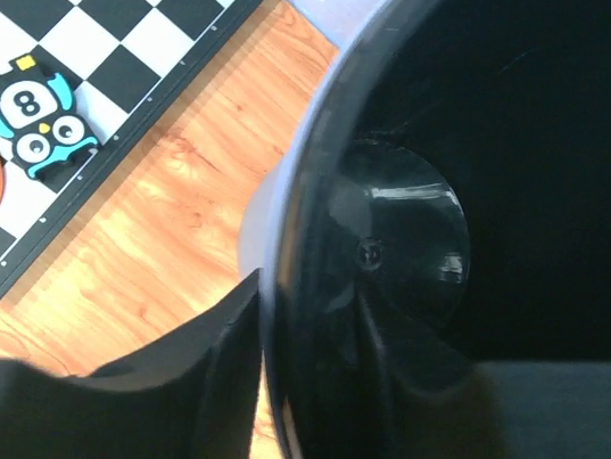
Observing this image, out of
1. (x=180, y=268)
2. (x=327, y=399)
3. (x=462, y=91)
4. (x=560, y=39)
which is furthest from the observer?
(x=180, y=268)

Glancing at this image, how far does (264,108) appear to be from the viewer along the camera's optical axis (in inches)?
15.28

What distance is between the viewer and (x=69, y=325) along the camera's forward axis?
349 millimetres

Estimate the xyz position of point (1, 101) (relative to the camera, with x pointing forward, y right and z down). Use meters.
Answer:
(0.302, -0.184, -0.078)

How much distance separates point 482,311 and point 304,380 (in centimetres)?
14.8

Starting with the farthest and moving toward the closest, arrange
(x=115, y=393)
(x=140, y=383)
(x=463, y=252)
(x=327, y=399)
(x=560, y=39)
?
(x=463, y=252) > (x=560, y=39) > (x=327, y=399) > (x=140, y=383) > (x=115, y=393)

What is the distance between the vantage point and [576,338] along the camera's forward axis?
0.205m

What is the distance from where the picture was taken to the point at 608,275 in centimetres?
20.3

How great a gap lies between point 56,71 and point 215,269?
173mm

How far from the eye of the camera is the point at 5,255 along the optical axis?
0.320 meters

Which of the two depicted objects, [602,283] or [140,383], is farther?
[602,283]

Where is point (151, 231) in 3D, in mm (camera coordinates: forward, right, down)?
(365, -112, 1)

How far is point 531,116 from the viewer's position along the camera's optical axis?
0.197 meters

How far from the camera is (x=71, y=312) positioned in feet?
1.147

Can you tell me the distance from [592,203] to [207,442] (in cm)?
19.7

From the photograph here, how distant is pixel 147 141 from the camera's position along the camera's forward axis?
1.192 ft

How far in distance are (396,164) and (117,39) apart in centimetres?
23.2

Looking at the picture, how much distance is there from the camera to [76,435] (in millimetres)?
43

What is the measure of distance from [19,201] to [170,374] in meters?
0.299

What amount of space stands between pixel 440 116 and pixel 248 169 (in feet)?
0.690

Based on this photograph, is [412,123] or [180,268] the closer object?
[412,123]

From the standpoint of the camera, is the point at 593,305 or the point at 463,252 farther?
the point at 463,252

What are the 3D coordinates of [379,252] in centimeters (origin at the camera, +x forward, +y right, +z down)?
(21.7, 3.3, 1.0)
